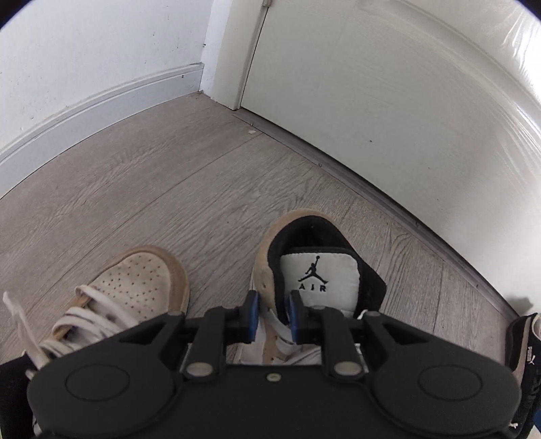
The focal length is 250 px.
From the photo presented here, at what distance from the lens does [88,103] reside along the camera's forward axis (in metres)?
0.255

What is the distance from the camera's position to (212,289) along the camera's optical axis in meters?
0.233

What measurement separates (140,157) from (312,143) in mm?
271

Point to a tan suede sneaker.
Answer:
(304, 257)

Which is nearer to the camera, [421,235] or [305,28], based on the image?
[305,28]

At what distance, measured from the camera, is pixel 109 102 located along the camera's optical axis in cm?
28.9

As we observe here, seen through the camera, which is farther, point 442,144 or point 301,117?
point 301,117

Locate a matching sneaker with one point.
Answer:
(142, 274)

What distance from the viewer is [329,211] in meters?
0.346

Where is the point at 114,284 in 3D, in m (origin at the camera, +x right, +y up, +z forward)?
(-0.129, -0.040, 0.171)

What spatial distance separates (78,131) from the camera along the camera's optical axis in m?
0.271

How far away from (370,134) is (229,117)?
0.807 feet

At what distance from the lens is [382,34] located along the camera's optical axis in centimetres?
23.3

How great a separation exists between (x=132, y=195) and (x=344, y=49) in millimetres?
342

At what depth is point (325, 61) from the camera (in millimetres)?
301

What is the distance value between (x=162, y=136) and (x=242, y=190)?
0.530 feet

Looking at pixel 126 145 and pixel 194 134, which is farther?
pixel 194 134

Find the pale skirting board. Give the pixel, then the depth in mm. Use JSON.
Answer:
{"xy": [101, 101], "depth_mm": 277}

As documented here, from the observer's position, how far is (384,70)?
0.266 metres

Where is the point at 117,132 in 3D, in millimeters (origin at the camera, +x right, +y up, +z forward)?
(-249, 161, 316)
